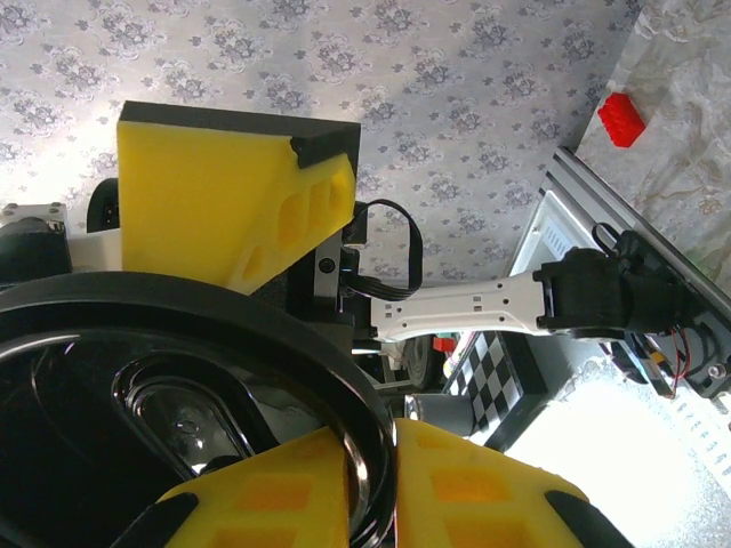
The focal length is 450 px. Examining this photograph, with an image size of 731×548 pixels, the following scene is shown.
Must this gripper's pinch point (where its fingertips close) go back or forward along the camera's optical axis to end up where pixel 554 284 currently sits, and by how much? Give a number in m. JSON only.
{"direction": "forward", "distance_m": 0.342}

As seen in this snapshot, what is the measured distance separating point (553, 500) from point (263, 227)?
0.061 metres

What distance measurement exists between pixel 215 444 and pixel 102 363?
0.029 meters

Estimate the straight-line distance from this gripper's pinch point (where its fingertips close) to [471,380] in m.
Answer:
0.801

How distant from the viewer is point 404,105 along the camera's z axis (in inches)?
24.63

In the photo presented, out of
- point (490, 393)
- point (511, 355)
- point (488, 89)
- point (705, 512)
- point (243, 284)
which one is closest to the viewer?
point (243, 284)

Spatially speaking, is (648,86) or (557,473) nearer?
(648,86)

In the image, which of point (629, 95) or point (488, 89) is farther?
point (488, 89)

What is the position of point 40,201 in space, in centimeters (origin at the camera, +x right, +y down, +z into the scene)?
(-49.5, -11.1, 66.9)

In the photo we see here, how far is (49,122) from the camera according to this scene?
59.7 cm

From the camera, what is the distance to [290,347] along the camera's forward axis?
6.9 cm

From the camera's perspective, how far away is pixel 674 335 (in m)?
0.454

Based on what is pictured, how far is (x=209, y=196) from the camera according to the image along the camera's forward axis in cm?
7.5

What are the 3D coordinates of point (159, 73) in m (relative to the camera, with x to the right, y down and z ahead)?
(-0.269, -0.260, 0.572)

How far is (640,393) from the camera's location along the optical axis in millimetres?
509

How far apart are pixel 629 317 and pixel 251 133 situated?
0.450 meters

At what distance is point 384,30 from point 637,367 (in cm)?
50.8

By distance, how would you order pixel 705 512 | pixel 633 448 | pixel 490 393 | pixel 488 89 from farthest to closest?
pixel 490 393 > pixel 488 89 > pixel 633 448 > pixel 705 512

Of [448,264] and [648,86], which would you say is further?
[448,264]

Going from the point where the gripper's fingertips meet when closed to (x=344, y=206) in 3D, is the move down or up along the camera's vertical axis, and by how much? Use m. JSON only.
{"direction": "up", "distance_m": 0.052}

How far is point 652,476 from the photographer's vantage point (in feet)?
1.599

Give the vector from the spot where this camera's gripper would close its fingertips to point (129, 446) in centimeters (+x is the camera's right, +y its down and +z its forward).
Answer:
(-5.5, 0.4, 0.8)

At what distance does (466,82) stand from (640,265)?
0.327 metres

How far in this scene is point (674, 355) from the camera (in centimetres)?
45.8

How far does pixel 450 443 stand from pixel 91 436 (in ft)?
0.257

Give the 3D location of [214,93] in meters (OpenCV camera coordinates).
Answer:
(-0.204, -0.243, 0.593)

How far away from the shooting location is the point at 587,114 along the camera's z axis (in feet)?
2.182
